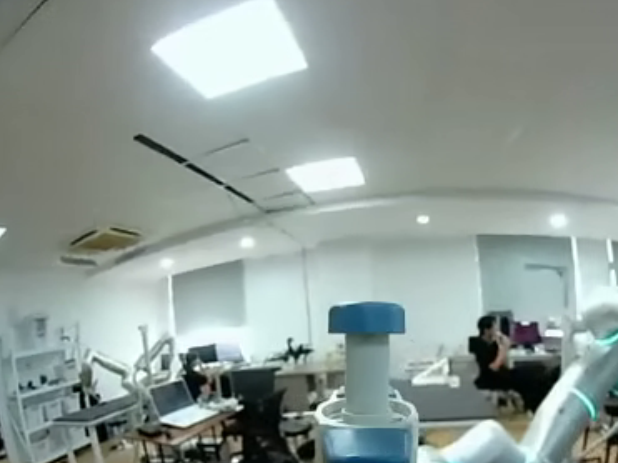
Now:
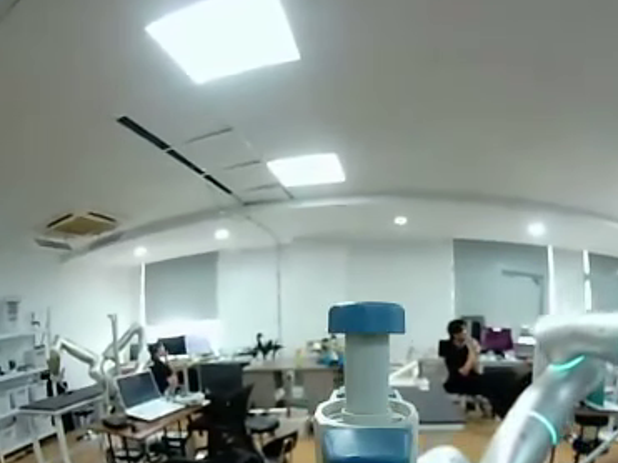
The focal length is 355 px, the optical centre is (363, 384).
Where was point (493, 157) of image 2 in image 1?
[509, 151]
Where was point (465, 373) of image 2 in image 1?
[496, 369]
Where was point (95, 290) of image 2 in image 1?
[124, 303]
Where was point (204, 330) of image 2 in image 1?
[234, 337]
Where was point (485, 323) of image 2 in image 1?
[513, 318]
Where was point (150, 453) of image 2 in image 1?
[185, 460]
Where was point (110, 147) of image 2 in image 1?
[128, 164]
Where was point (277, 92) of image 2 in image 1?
[289, 101]
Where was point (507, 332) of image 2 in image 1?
[534, 325]
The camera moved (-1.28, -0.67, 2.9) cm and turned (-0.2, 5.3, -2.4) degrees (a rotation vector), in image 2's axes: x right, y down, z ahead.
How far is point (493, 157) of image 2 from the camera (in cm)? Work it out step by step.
Match in image 1: (509, 151)
Lens distortion: too large to triangulate
Depth by eye ≈ 231.8 cm
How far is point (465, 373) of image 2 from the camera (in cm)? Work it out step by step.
Match in image 1: (496, 369)
Lens distortion: small
Corrected for the turn = (496, 369) rotated by (0.2, -5.3, 2.4) degrees = (460, 373)
Parallax in x = 460 - 465 = -5 px, too small to triangulate
Depth by eye ≈ 416.4 cm
